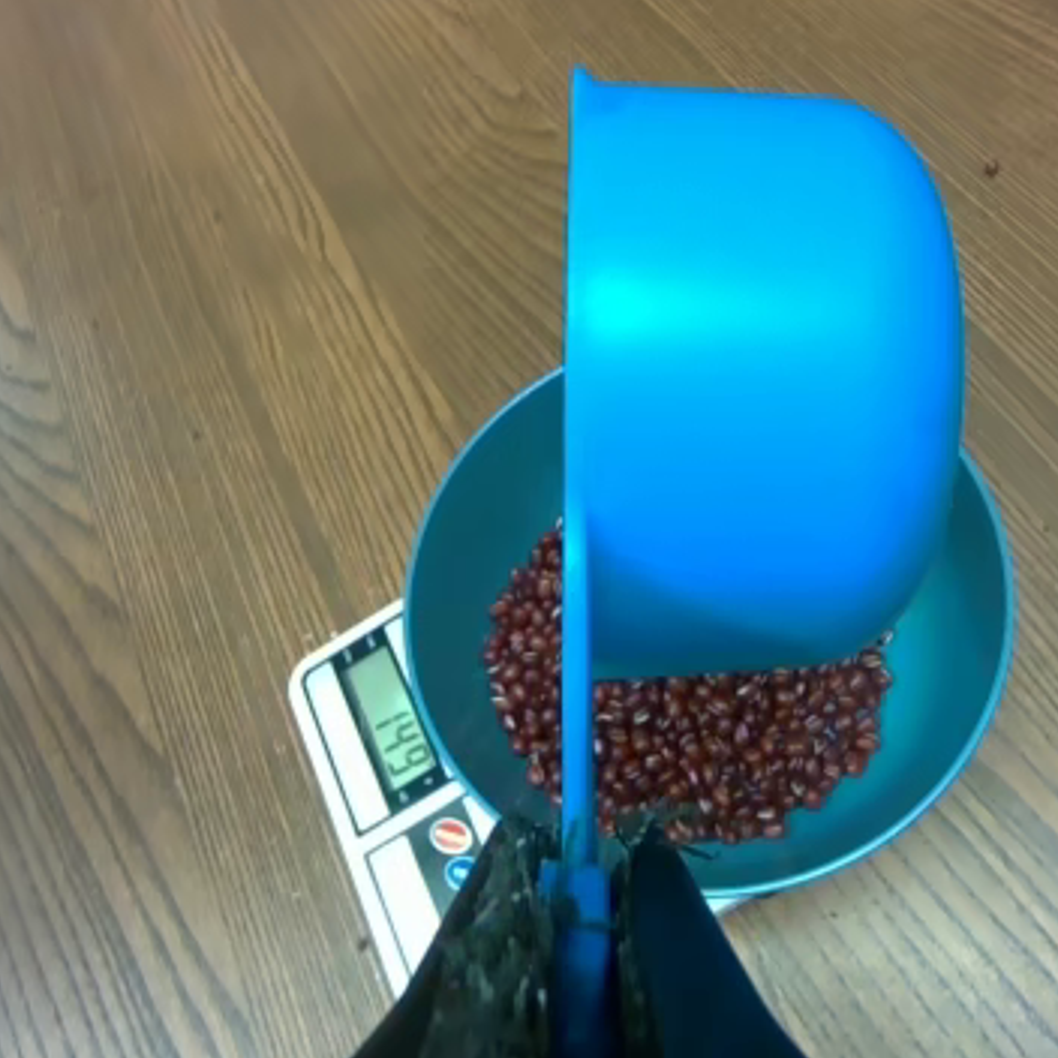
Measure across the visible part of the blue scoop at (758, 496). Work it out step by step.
True size ≈ 4.1 cm
Opposite edges: (566, 494), (948, 499)
Size in pixels = √((948 - 566)² + (499 - 494)²) = 382 px
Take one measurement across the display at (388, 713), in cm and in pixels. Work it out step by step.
True size ≈ 4.9 cm
Opposite edges: (368, 657), (412, 779)
Size in pixels = √((412 - 368)² + (779 - 657)²) = 130 px
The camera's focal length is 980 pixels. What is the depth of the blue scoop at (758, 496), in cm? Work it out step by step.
Distance from the camera = focal length × true size / size in pixels = 980 × 4.1 / 382 = 10.5 cm
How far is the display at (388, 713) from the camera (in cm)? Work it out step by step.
Distance from the camera = focal length × true size / size in pixels = 980 × 4.9 / 130 = 36.9 cm
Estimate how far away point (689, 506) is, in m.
0.099
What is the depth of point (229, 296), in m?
0.489
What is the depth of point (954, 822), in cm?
32.7
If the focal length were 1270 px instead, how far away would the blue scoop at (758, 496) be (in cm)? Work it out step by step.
Distance from the camera = focal length × true size / size in pixels = 1270 × 4.1 / 382 = 13.6 cm
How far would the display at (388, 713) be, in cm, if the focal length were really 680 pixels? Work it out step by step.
Distance from the camera = focal length × true size / size in pixels = 680 × 4.9 / 130 = 25.6 cm
